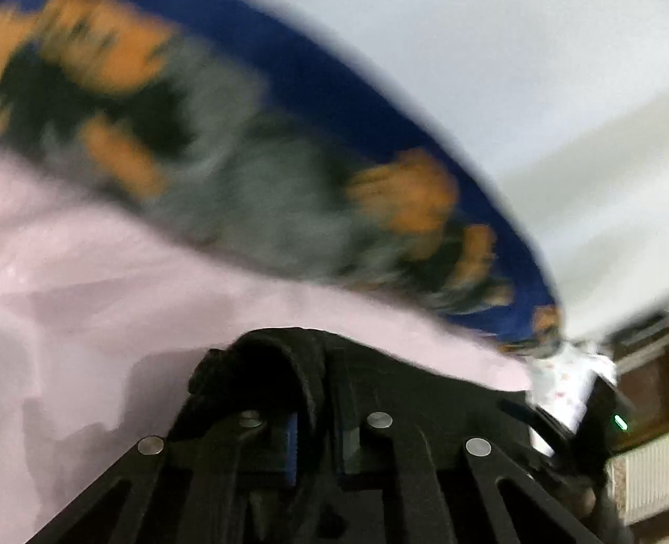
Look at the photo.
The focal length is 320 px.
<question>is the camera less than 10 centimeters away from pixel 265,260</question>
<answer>no</answer>
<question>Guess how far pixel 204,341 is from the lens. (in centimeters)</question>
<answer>14 centimeters</answer>
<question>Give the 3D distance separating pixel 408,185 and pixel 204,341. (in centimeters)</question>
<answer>13 centimeters</answer>
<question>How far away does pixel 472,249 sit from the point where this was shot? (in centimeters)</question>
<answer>23 centimeters</answer>
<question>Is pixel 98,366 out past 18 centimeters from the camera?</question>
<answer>no</answer>
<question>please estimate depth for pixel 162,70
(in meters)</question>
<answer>0.09 meters</answer>
